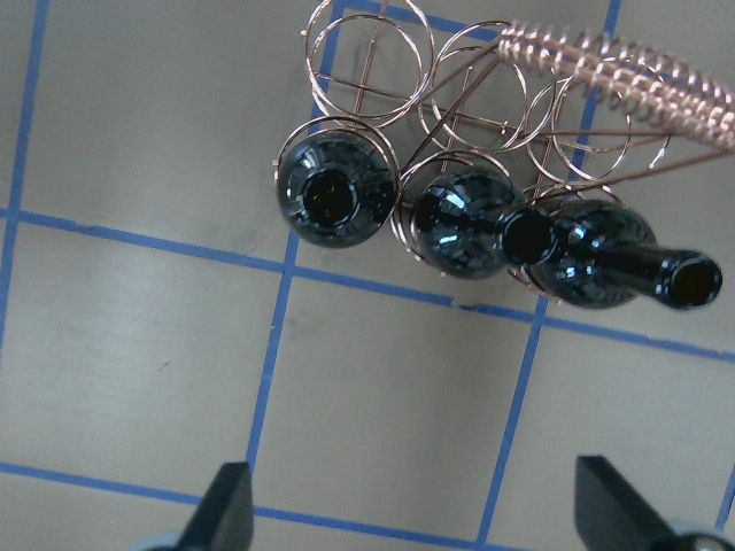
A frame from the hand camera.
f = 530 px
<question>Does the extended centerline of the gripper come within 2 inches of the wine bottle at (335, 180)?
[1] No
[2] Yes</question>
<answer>1</answer>
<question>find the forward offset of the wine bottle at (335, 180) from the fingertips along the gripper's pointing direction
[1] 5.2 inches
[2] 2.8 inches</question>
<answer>2</answer>
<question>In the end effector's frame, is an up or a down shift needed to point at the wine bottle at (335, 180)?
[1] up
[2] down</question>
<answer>1</answer>
